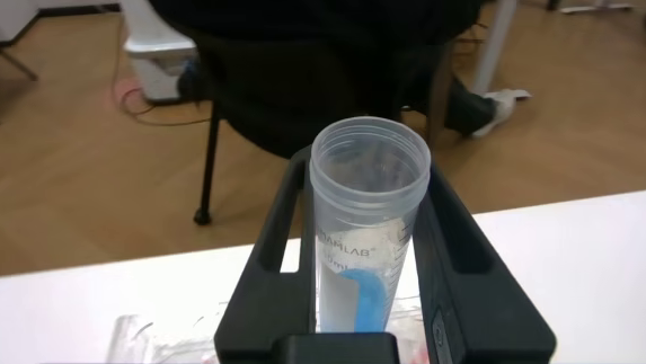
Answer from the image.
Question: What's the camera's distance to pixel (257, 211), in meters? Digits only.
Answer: 1.333

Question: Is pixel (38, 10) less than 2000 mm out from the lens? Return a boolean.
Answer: False

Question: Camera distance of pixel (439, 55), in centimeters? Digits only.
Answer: 81.4

